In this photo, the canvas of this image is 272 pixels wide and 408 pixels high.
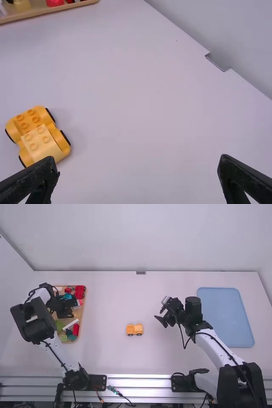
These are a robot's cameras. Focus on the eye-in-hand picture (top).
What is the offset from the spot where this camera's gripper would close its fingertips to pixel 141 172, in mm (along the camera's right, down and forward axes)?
(6, 67, 151)

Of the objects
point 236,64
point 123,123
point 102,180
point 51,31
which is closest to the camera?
point 102,180

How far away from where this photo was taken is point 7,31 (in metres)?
0.37

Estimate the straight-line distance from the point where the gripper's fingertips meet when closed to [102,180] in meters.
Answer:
0.16

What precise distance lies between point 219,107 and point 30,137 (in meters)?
0.33

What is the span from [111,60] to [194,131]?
0.739 feet

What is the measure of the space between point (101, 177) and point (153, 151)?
8.9 centimetres

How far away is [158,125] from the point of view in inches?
11.58

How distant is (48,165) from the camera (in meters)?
0.09

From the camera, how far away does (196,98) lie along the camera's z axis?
1.114ft

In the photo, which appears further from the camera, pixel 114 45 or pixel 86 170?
pixel 114 45

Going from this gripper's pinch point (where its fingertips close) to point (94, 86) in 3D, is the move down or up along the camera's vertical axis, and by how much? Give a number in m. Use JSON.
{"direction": "up", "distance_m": 0.069}

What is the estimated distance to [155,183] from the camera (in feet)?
0.79

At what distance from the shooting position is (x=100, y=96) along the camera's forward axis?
1.014 ft

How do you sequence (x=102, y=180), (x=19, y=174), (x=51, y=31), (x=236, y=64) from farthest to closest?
1. (x=236, y=64)
2. (x=51, y=31)
3. (x=102, y=180)
4. (x=19, y=174)

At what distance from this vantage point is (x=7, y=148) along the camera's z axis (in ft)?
0.78

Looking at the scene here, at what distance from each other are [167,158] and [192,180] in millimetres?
47

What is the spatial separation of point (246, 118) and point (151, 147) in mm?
207

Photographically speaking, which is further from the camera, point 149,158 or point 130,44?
point 130,44

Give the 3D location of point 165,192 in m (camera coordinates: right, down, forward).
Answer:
(0.041, 0.126, 0.237)

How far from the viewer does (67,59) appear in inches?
13.67

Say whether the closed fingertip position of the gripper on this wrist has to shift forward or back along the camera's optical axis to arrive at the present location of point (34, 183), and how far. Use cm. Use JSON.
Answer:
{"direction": "back", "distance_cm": 1.9}

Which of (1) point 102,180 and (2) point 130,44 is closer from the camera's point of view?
(1) point 102,180

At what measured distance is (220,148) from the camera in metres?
0.29

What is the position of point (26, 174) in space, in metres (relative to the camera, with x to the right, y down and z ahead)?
(-0.048, 0.031, 0.071)

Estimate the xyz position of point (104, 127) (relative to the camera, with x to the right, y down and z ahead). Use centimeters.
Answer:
(-5.3, 3.9, 27.7)

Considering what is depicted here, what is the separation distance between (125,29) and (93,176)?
1.178ft
